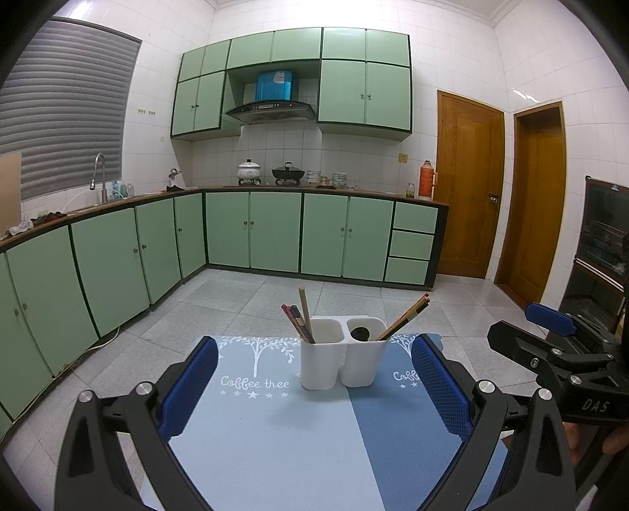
Question: Determine the distance from the point at (x=186, y=195) to the point at (x=475, y=121). In metres, please. Answer in JSON.
Answer: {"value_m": 2.98}

Question: What distance separates the point at (x=366, y=221) from the point at (x=308, y=277)? In metres, please. Answer in JSON.
Answer: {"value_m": 0.70}

Question: In this picture, how far from the camera is the point at (x=297, y=302)? In metres, please. Answer in JSON.
Answer: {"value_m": 1.75}

